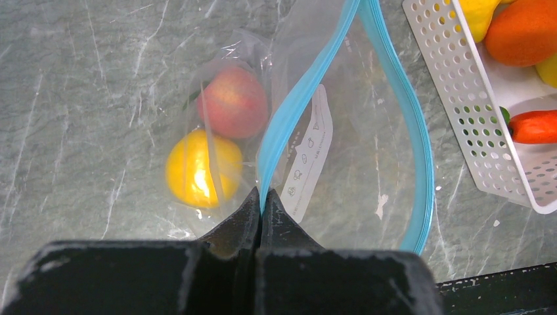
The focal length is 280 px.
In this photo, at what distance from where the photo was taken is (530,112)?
0.348 m

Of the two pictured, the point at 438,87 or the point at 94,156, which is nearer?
the point at 94,156

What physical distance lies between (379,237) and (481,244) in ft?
0.511

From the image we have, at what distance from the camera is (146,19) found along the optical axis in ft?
1.013

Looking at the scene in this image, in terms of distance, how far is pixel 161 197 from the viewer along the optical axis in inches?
12.88

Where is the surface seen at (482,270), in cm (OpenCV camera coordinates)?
(29.0, 15.8, 39.7)

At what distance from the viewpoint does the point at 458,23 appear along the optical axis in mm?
276

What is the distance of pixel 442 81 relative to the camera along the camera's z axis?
1.122 ft

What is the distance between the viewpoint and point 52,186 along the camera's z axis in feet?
1.016

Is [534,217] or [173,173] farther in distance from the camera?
[534,217]

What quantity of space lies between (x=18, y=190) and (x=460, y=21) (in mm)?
492

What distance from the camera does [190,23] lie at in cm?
31.6

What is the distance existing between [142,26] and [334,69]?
8.81 inches

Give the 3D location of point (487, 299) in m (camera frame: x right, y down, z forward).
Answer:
(0.300, 0.201, 0.401)

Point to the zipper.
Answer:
(299,99)

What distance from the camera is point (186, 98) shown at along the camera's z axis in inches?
12.66

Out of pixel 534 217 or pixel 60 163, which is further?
pixel 534 217

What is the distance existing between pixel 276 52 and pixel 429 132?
8.74 inches
